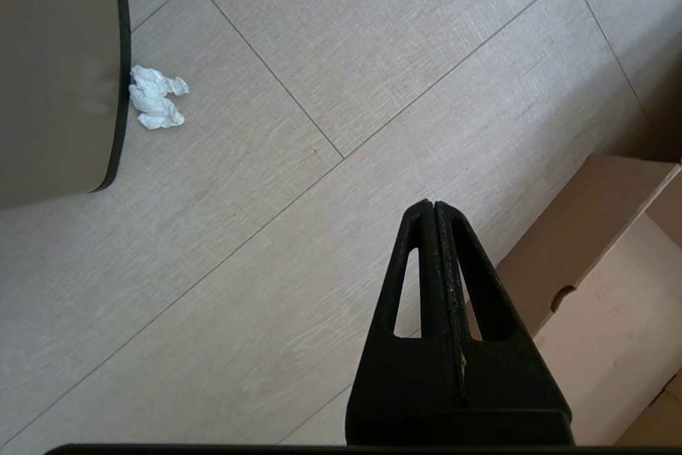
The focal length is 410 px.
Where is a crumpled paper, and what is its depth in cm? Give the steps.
Pixel: (155, 97)
Opposite edges: (153, 129), (160, 72)
Size in pixels = √((160 - 153)² + (129 - 72)²) = 57 px
Physical size ≈ 5.6 cm
Depth = focal length · physical size / size in pixels = 410 · 5.6 / 57 = 40.3 cm
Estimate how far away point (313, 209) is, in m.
0.459
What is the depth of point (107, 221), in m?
0.428
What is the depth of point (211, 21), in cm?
39.7
